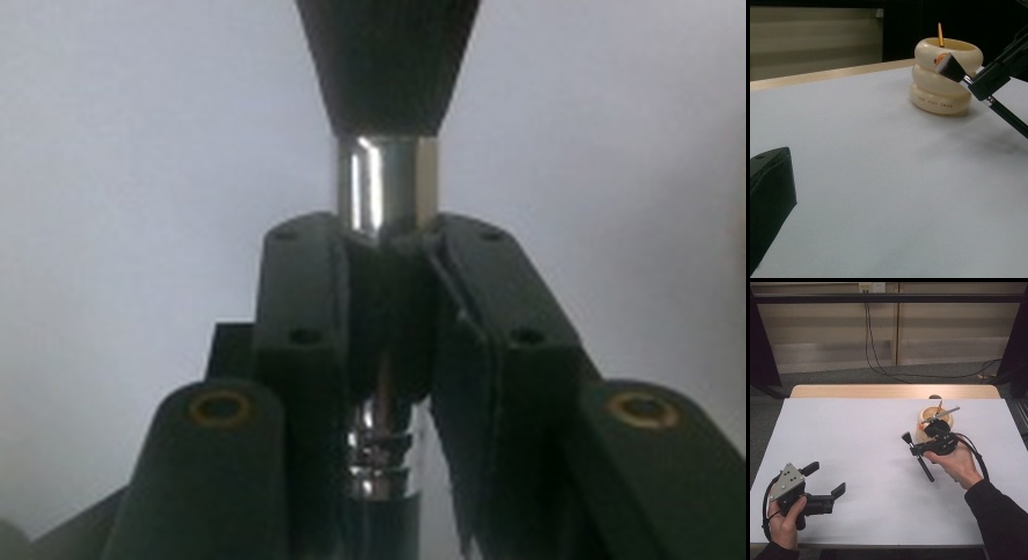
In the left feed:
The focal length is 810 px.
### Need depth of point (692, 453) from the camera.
It's 6.3 cm away.

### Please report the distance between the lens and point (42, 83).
Its depth is about 21.5 cm.

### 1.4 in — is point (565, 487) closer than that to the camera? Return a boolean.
False

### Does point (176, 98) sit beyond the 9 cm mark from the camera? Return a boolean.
True

